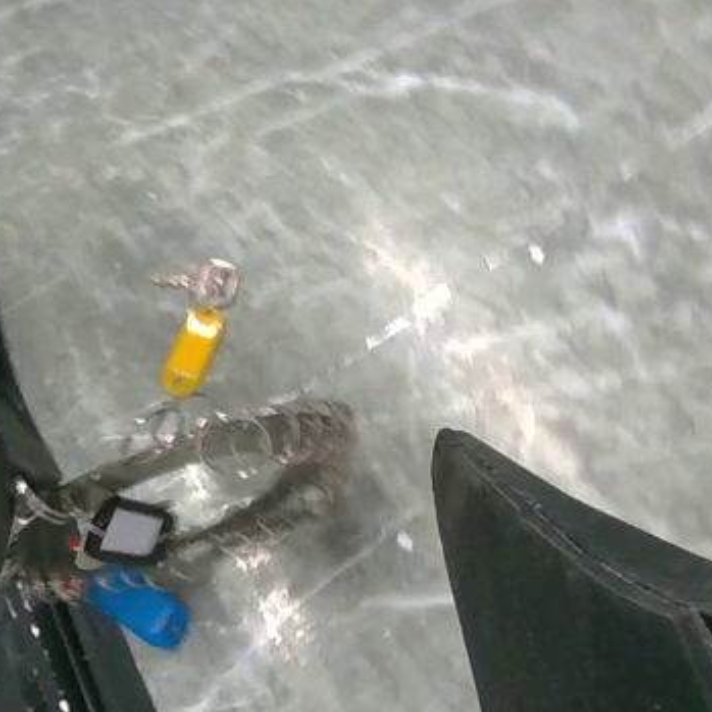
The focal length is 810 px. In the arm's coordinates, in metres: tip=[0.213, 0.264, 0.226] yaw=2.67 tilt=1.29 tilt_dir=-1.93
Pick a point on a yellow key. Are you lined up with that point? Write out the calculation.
Yellow key: pixel (194, 351)
Where the gripper would land if lowered vertically: (415, 580)
Error right in the picture ≈ -0.101 m
Error up in the picture ≈ 0.114 m
Picture right, in the arm's axes = (cos(yaw), sin(yaw)) = (cos(2.67), sin(2.67)) = (-0.891, 0.454)
Picture up, in the arm's axes = (-sin(yaw), cos(yaw)) = (-0.454, -0.891)
Move = error right × picture right + error up × picture up = -0.101 × (-0.891, 0.454) + 0.114 × (-0.454, -0.891) = (0.038, -0.147) m
New position = tip + move = (0.213, 0.264) + (0.038, -0.147) = (0.251, 0.117) m
Distance to move = √(0.038² + (-0.147)²) = 0.152 m
Lined up (within 0.02 m)? 0.152 ≥ 0.02, so no
